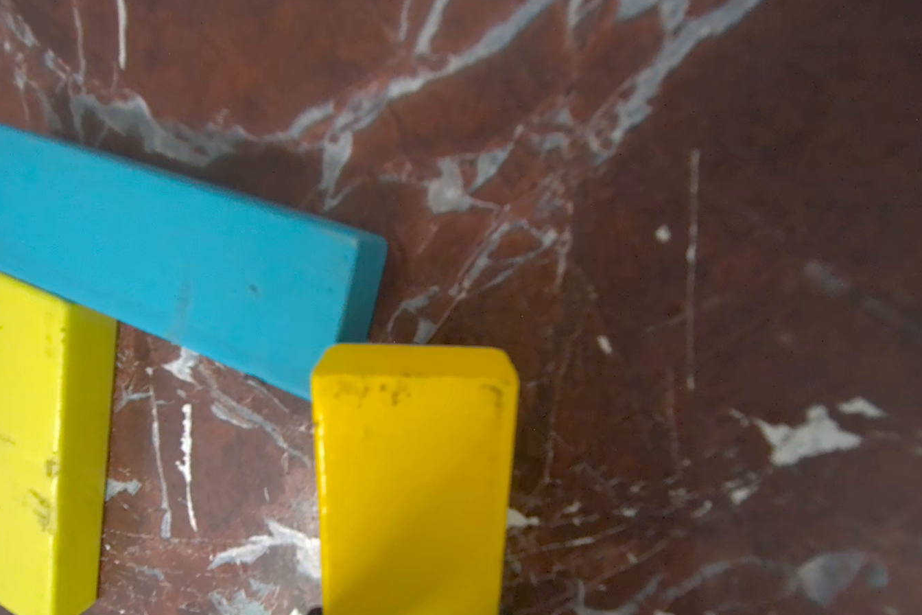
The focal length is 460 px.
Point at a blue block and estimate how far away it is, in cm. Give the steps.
Position in the image: (226, 272)
Edge pixels: (143, 330), (188, 179)
Apparent size = √((188 - 143)² + (330 - 179)²) = 158 px
True size ≈ 2.9 cm
Distance = focal length · true size / apparent size = 460 · 2.9 / 158 = 8.4 cm
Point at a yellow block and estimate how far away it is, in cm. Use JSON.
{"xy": [376, 416], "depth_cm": 6.5}
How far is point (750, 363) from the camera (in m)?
0.074
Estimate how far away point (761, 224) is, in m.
0.070
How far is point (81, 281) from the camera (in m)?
0.097
